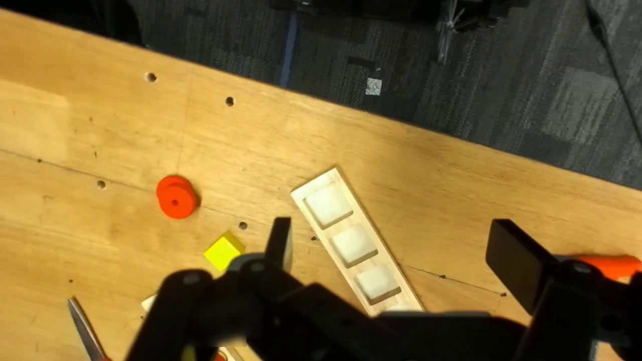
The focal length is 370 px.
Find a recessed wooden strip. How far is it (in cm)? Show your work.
Pixel: (339, 227)
Edges: (335, 264), (380, 236)
Apparent size = sqrt((380 - 335)^2 + (264 - 236)^2) = 53 px
Physical size: about 5.5 cm
Depth = focal length * physical size / apparent size = 370 * 5.5 / 53 = 38.4 cm
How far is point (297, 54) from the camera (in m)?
1.197
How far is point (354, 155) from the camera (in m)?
0.361
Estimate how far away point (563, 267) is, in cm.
11.7
